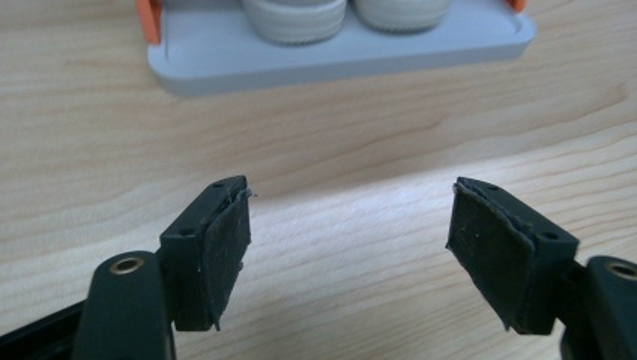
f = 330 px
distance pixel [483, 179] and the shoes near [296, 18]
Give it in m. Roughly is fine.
0.13 meters
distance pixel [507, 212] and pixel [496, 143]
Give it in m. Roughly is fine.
0.11 meters
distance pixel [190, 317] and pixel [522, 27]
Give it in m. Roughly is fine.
0.25 meters
